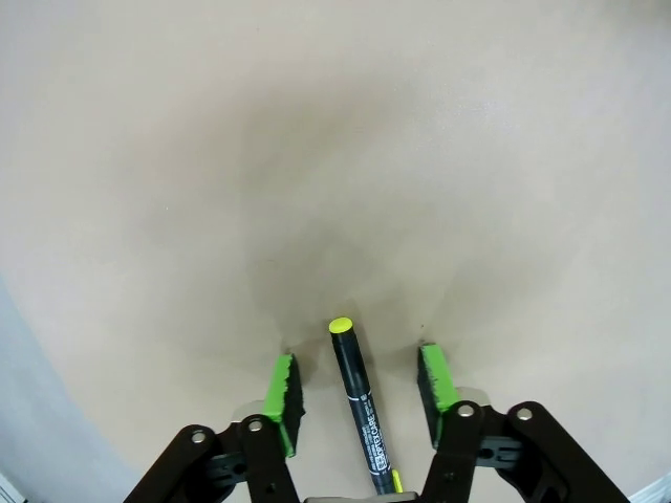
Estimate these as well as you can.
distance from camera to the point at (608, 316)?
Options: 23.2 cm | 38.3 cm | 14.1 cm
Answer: 14.1 cm
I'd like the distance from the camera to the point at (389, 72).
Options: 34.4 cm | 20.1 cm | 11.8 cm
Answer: 11.8 cm
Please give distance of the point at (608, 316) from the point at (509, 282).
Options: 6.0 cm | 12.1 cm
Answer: 6.0 cm
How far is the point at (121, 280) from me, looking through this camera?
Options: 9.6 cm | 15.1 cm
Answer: 15.1 cm
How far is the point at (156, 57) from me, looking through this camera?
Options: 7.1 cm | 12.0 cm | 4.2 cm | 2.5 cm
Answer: 12.0 cm
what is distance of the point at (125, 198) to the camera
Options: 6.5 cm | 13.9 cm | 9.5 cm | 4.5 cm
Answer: 13.9 cm
